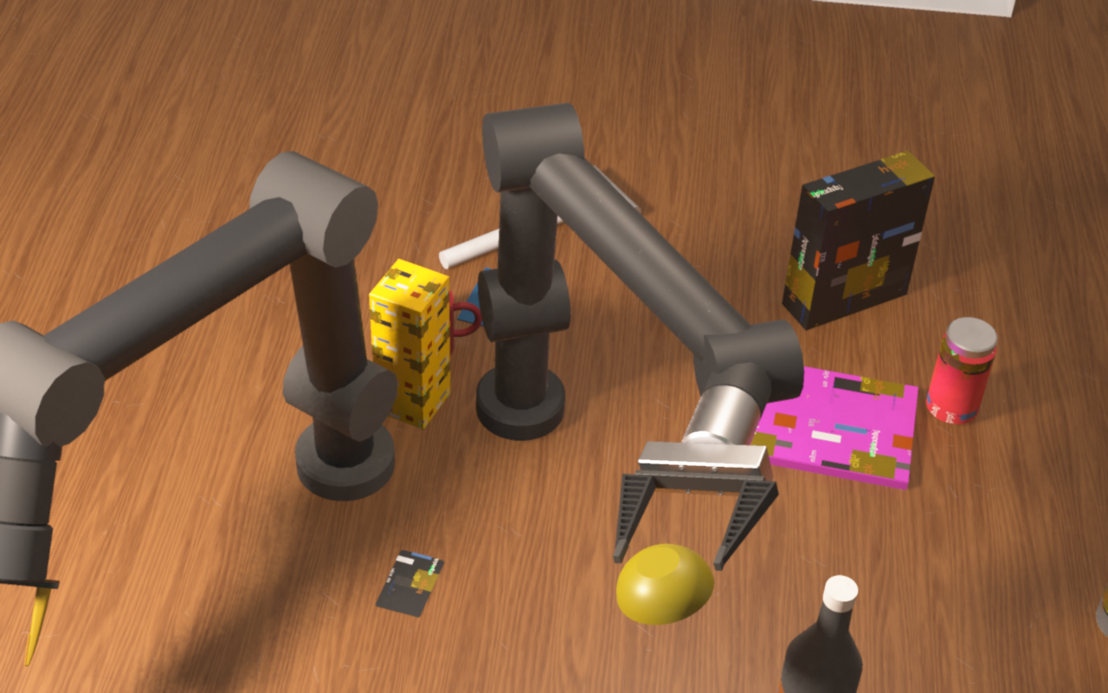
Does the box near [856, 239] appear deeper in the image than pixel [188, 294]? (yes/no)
yes
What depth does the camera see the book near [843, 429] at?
~2.18 meters
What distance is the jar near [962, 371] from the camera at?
~2.14 meters
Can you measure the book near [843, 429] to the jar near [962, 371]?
~0.16 meters
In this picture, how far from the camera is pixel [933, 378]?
~2.19 meters
